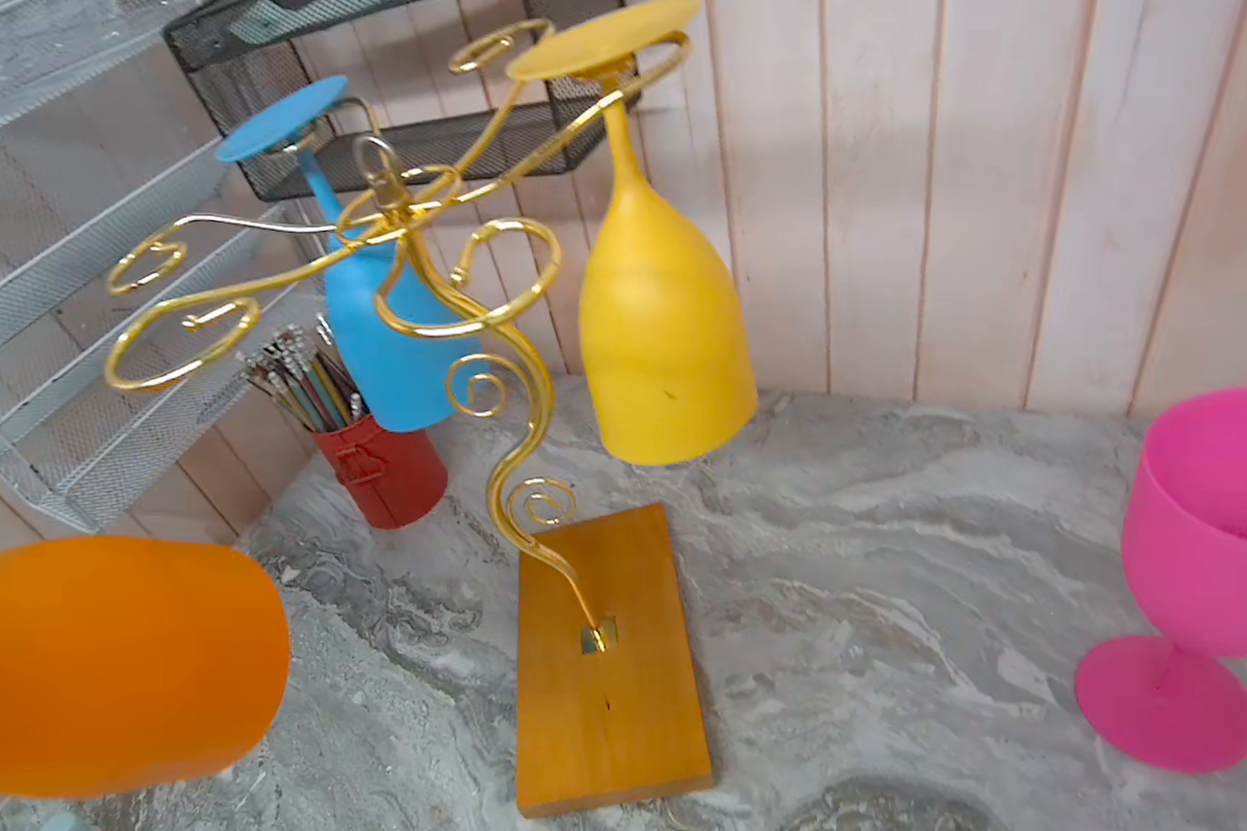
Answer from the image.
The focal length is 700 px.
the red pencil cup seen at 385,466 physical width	0.08 m
